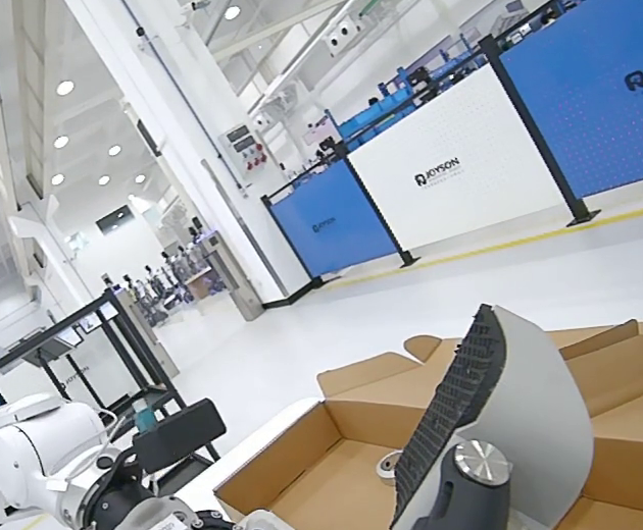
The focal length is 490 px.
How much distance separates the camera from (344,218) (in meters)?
4.219

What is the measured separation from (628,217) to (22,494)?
2.864 meters

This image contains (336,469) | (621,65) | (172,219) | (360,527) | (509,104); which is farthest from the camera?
(172,219)

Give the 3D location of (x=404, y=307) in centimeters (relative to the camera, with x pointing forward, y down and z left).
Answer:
(319.7, 25.5, -48.8)

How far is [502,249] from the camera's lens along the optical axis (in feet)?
10.487

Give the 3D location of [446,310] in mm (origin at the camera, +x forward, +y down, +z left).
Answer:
(2834, 240, -653)

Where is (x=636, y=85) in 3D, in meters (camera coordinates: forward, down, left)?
(2.576, -0.845, -1.461)

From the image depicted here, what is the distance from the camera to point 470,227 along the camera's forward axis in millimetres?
3511

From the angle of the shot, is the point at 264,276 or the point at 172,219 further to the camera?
the point at 172,219

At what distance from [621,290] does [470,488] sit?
7.595 feet

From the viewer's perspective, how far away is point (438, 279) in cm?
330.8

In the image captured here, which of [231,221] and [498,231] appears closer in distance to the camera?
[498,231]

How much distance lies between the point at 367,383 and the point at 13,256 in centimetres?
649.8

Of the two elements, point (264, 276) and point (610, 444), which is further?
point (264, 276)

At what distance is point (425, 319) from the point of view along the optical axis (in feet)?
9.397

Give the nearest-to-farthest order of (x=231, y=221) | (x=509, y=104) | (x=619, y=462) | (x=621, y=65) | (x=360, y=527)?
1. (x=619, y=462)
2. (x=360, y=527)
3. (x=621, y=65)
4. (x=509, y=104)
5. (x=231, y=221)

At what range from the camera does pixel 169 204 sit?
226.90 inches

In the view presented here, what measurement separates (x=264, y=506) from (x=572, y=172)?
9.362 ft

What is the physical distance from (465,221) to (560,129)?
0.824 meters

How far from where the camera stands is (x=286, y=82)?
6.310m

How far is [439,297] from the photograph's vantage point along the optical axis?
3059mm

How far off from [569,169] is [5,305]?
590.0 cm

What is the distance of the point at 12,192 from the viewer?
512.2 centimetres
